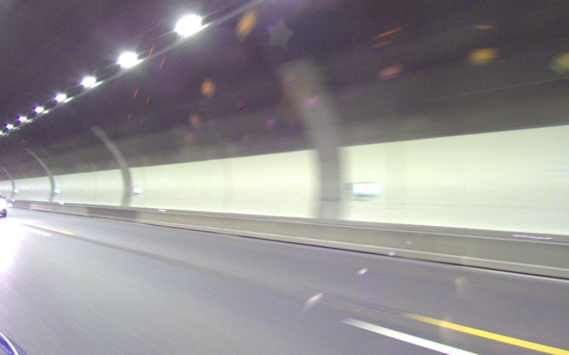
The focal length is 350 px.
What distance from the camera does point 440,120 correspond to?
37.0ft

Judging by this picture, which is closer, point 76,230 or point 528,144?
point 528,144

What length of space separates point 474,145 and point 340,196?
17.8 feet

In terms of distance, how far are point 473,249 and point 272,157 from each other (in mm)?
11634

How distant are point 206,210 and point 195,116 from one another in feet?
17.7

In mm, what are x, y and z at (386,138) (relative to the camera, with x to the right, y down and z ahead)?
(3784, -1404, 12706)

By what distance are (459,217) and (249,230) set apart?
6.81m

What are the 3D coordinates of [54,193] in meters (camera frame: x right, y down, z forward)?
(-26.73, 1.81, 40.78)

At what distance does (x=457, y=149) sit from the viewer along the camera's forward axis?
1123cm

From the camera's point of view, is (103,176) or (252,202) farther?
(103,176)

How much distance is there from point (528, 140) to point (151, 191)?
75.2 ft

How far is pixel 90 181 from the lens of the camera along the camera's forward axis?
33.2m

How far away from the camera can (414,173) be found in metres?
12.3

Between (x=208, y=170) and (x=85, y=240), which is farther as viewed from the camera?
(x=208, y=170)

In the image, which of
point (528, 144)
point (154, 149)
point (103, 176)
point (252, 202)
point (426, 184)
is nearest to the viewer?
point (528, 144)

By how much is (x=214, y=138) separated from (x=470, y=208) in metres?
12.9

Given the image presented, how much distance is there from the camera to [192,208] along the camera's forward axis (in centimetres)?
2144

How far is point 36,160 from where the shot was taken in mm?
40226

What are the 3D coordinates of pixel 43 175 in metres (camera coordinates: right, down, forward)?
(-29.20, -0.21, 42.43)

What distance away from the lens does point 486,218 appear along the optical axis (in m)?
10.6

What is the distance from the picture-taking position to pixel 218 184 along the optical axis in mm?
20061

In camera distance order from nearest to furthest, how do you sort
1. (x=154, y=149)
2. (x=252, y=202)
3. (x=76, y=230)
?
1. (x=76, y=230)
2. (x=252, y=202)
3. (x=154, y=149)

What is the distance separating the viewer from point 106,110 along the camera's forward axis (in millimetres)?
22630
